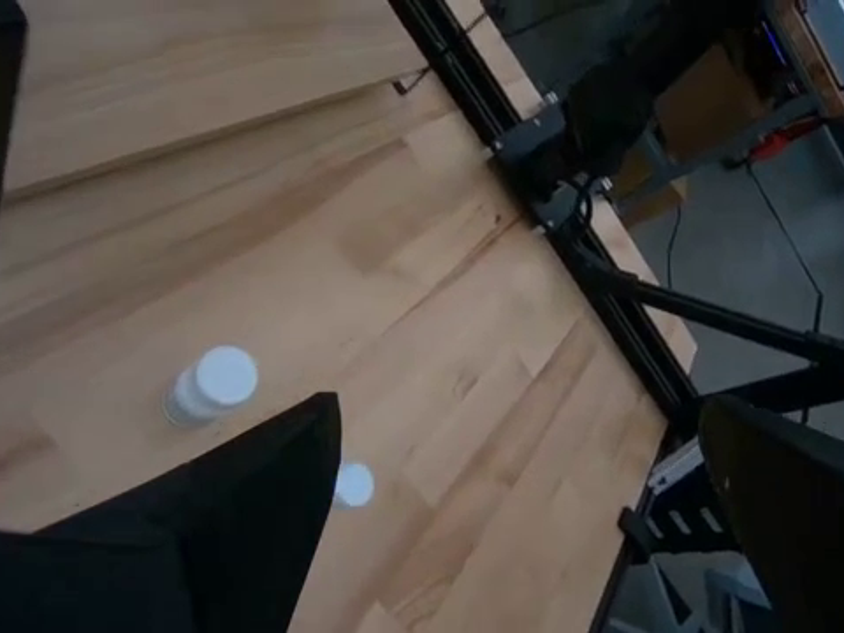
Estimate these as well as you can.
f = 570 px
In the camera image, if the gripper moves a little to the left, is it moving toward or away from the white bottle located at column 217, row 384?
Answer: Toward
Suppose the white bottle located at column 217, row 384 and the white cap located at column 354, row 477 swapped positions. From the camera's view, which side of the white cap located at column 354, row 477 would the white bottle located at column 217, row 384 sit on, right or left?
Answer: Right
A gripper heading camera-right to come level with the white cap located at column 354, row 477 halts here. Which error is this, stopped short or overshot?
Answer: Overshot
